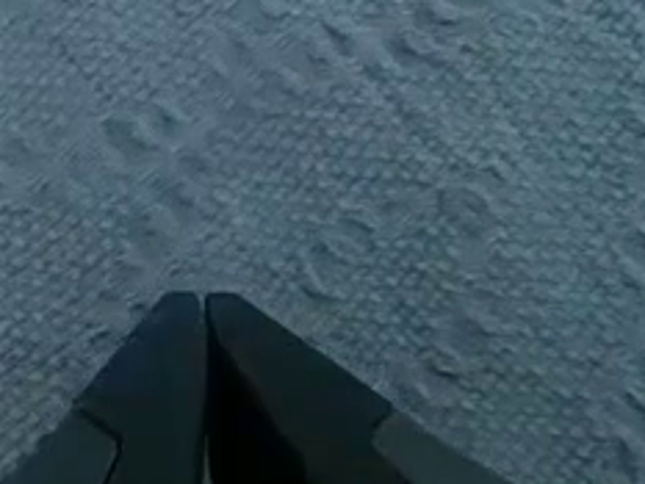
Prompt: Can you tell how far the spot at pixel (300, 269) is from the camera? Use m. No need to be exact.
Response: Along the camera's viewing axis, the spot at pixel (300, 269) is 0.12 m out.

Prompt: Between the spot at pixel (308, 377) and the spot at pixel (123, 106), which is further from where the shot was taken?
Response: Of the spot at pixel (123, 106) and the spot at pixel (308, 377), the more distant from the viewpoint is the spot at pixel (123, 106).

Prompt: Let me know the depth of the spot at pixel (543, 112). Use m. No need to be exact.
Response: The range from the camera to the spot at pixel (543, 112) is 0.13 m.

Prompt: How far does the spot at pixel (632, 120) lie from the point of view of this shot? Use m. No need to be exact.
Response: Along the camera's viewing axis, the spot at pixel (632, 120) is 0.13 m out.

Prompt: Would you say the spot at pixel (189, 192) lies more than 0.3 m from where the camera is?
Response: No

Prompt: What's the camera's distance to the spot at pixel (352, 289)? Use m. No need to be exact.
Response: The estimated depth of the spot at pixel (352, 289) from the camera is 0.12 m.

